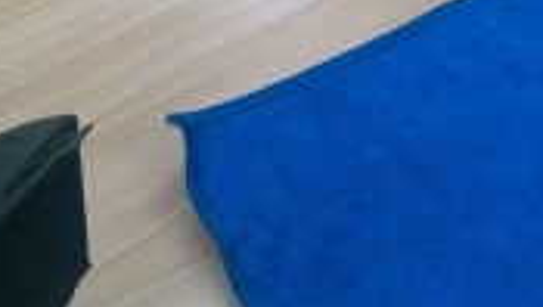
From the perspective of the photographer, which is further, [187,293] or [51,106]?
[51,106]

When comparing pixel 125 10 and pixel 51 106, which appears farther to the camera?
pixel 125 10

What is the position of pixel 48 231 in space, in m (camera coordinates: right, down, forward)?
(-0.028, 0.010, 0.085)

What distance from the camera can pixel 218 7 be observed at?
0.887 feet

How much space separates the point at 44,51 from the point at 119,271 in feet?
0.321

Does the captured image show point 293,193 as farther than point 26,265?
Yes

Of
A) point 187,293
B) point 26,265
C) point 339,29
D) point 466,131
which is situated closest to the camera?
point 26,265

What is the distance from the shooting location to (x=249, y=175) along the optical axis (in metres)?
0.225

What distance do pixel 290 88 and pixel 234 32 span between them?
1.42 inches

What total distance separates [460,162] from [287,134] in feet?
0.198

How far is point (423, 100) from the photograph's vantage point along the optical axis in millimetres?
246

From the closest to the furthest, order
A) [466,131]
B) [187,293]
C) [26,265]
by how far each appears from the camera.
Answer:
[26,265], [187,293], [466,131]

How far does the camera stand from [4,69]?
24.9 cm

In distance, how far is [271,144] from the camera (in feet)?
0.763

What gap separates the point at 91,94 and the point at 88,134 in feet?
0.059

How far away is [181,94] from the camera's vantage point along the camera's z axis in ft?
0.804

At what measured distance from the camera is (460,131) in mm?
239

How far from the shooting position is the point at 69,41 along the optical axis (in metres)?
0.257

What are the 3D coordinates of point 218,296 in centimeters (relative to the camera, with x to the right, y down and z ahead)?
(-1.6, 4.2, 20.4)

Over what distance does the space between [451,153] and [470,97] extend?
2.7cm

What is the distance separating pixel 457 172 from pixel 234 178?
7.6 centimetres

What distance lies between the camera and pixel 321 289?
20.4cm

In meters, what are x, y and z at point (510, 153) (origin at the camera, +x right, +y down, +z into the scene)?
(0.083, 0.000, 0.235)
